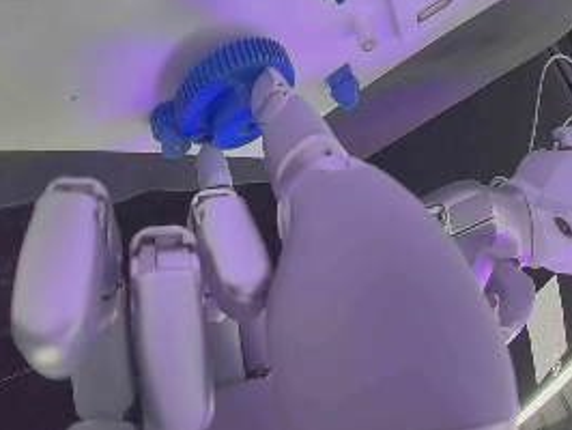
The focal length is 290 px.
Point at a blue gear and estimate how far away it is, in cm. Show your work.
Position in the image: (211, 102)
Edges: (172, 155), (280, 47)
Span in pixels = sqrt((280 - 172)^2 + (155 - 47)^2) = 153 px
Actual span: about 7.3 cm
Distance from the camera = focal length * actual span / span in pixels = 290 * 7.3 / 153 = 13.8 cm
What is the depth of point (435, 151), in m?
0.615
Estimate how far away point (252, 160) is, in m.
0.304
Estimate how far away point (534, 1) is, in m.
0.210
